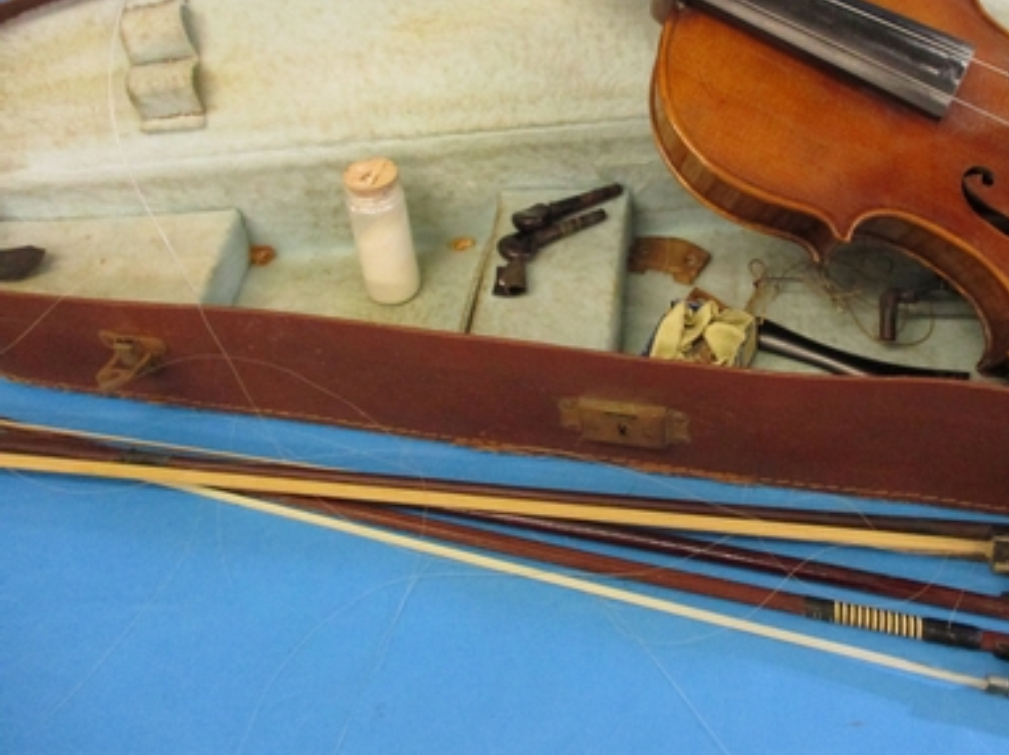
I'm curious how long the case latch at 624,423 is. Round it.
0.06 m.

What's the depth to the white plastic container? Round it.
0.63 m.

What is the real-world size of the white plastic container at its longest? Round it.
0.07 m.

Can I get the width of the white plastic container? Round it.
0.03 m.

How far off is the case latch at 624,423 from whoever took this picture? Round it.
0.56 m.

